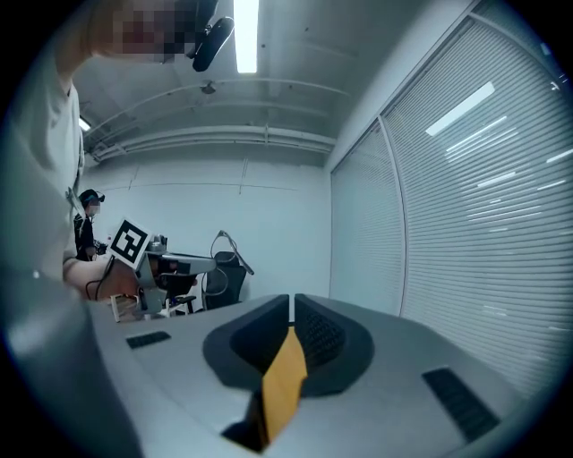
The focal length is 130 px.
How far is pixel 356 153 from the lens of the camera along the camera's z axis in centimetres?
123.0

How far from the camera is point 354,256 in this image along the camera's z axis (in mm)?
1236

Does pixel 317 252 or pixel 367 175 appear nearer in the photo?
pixel 367 175

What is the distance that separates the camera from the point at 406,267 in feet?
2.157

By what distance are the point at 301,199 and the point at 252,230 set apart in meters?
0.850

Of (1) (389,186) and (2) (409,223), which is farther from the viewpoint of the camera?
(1) (389,186)

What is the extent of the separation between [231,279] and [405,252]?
5.512 ft

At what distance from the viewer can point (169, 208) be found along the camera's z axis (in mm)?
1727

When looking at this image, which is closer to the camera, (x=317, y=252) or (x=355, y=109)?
(x=355, y=109)

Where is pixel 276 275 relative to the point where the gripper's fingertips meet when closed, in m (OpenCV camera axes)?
(-0.198, 0.620, 1.699)

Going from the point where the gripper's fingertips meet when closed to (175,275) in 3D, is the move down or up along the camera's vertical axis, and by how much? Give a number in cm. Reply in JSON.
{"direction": "down", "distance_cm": 3.2}

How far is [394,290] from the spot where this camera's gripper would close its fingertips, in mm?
986

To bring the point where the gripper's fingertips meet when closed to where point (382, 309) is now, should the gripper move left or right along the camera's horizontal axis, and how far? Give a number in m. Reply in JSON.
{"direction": "right", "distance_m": 0.666}

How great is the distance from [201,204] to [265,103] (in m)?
1.810

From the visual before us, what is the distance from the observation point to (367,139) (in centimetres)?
104.5

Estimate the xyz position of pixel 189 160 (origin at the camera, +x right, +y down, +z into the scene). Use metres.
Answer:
(-1.761, -1.166, 1.866)

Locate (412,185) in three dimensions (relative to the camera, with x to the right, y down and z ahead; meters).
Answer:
(0.744, -0.259, 0.641)

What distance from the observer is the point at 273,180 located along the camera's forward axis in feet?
6.574

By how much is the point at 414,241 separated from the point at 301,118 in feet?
8.360

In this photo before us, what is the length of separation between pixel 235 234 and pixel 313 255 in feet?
3.754

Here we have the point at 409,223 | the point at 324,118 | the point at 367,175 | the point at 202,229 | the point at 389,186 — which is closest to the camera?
the point at 409,223

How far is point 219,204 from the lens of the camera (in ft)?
6.066

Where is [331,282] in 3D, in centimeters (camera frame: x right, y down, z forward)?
(53.3, 71.5, 165.2)

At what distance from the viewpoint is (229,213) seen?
1850 millimetres

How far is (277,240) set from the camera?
187.2 cm

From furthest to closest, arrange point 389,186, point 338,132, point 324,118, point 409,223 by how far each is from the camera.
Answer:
1. point 324,118
2. point 338,132
3. point 389,186
4. point 409,223

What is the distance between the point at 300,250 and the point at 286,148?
1.738m
